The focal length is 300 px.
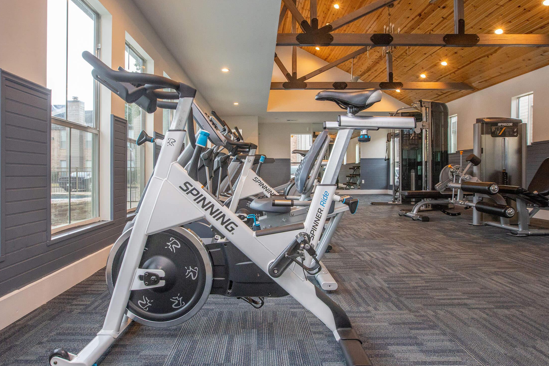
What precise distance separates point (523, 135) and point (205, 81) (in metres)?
5.44

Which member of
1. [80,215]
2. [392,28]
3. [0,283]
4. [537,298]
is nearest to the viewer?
[0,283]

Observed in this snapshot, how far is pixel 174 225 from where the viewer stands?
1.21m

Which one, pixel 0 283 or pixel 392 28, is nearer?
pixel 0 283

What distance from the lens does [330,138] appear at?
2.12 m

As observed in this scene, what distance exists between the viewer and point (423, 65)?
6.89 metres

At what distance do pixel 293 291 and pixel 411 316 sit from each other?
32.4 inches

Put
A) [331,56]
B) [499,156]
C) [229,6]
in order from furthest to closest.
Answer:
[331,56], [499,156], [229,6]

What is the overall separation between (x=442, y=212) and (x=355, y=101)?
5.34 metres

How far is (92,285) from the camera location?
2.08 metres

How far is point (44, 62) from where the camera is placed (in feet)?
6.14

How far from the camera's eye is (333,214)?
184 centimetres

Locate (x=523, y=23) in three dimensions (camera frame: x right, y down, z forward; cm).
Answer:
(390, -249, 477)

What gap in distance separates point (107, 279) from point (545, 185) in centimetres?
477

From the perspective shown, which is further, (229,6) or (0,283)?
(229,6)

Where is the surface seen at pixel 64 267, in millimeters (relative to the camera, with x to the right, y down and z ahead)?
(-1389, 562, 1999)

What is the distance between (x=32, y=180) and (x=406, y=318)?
7.26 ft

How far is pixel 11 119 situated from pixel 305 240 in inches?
64.3

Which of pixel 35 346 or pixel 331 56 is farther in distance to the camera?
pixel 331 56

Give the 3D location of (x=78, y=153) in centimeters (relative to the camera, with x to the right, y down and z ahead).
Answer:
(-158, -24, 245)

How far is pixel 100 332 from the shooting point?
3.91 ft

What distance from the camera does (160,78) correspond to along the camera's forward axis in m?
1.13

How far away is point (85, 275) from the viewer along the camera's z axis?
2.24 meters
